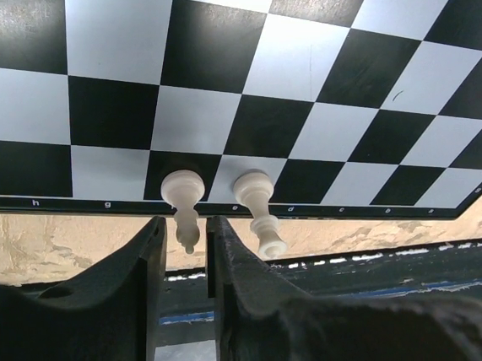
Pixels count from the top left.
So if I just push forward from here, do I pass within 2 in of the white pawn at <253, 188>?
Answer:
Yes
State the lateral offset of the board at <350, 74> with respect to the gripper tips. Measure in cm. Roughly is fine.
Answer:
6 cm to the right
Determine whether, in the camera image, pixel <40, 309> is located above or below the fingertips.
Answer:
Below
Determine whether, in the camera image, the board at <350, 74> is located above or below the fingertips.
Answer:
Above
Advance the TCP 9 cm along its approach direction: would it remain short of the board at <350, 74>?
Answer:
No
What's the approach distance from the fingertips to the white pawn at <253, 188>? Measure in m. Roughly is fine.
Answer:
0.02 m
